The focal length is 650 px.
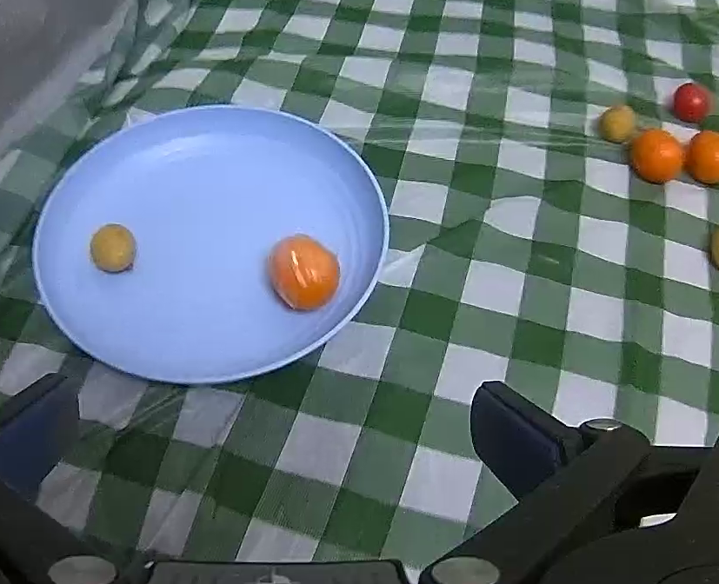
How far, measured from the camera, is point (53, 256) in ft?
1.096

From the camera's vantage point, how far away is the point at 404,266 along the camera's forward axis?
36.3 cm

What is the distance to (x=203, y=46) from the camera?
47.8 cm

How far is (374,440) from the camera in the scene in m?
0.305

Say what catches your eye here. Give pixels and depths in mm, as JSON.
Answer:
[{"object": "yellow fruit", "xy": [112, 248], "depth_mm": 337}]

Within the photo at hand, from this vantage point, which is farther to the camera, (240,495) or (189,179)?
(189,179)

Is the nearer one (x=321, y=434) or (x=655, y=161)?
(x=321, y=434)

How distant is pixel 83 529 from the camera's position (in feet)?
0.905

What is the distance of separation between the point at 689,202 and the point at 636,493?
14.83 inches

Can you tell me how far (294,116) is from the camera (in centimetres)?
39.7

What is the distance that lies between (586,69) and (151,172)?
0.335 metres

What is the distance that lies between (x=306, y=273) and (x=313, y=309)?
0.79 inches

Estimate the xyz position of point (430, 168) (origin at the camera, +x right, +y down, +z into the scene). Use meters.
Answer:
(0.046, -0.078, 0.412)

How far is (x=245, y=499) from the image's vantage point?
0.286 metres

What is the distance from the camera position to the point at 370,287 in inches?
12.81

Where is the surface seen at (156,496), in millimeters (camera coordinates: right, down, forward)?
(-92, 98, 285)

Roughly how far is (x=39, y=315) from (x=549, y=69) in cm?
39.4
